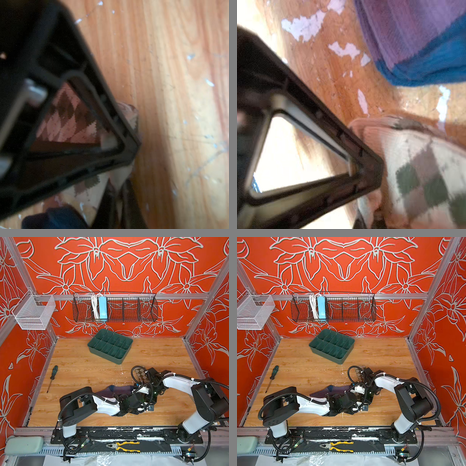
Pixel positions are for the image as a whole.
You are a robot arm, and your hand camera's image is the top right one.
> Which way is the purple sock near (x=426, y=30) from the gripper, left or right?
right
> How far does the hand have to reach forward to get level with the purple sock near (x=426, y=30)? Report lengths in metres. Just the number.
0.014
